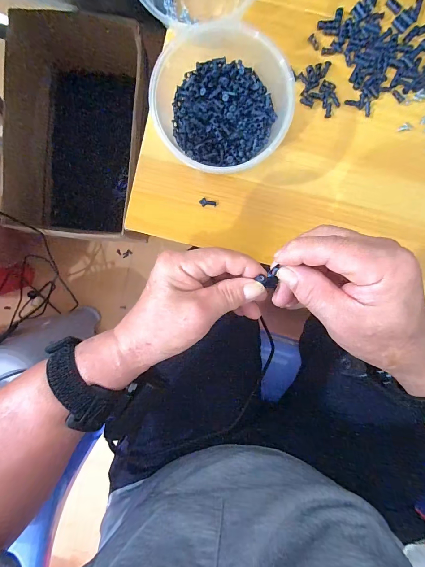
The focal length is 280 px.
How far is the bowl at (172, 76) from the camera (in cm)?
30.3
